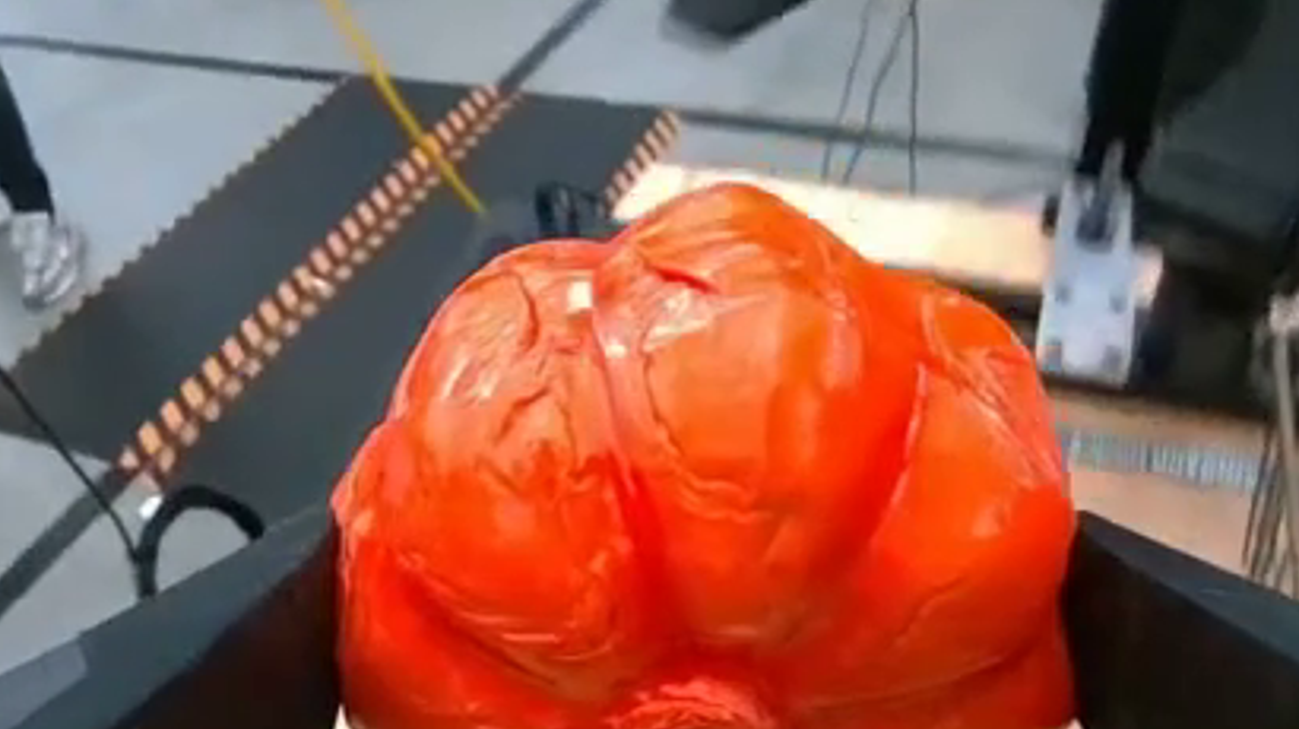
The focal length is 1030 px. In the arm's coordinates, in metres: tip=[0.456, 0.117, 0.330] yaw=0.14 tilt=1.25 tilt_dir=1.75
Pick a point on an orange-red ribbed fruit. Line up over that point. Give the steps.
Orange-red ribbed fruit: at (701, 511)
Where the gripper would land: (708, 571)
Gap right in the picture ≈ 0.001 m
Gap up in the picture ≈ -0.017 m (measured in the arm's xy plane; from this camera angle, the point appears above the landing spot)
Picture right, in the arm's axes = (cos(yaw), sin(yaw)) = (cos(0.14), sin(0.14)) = (0.990, 0.140)
Picture up, in the arm's axes = (-sin(yaw), cos(yaw)) = (-0.140, 0.990)
Move = gap right * picture right + gap up * picture up = 0.001 * (0.990, 0.140) + (-0.017) * (-0.140, 0.990) = (0.003, -0.017) m
New position = tip + move = (0.456, 0.117) + (0.003, -0.017) = (0.459, 0.100) m
Length of the move = sqrt(0.003^2 + (-0.017)^2) = 0.017 m
Lined up before the move (within 0.02 m)? 0.017 < 0.02, so yes
